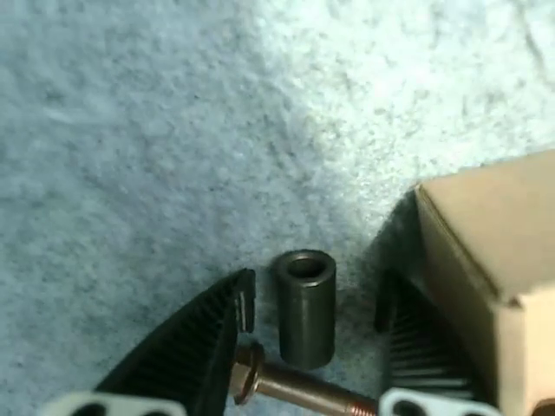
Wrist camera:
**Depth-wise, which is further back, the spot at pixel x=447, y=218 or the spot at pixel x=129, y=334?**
the spot at pixel x=129, y=334

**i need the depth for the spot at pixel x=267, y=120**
10.4 cm

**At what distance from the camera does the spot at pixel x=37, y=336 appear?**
14.1 cm

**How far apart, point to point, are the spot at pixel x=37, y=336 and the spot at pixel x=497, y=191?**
15.6 cm

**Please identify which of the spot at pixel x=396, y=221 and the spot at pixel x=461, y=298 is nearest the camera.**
the spot at pixel x=461, y=298

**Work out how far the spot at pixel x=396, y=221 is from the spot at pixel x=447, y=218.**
2.5 cm

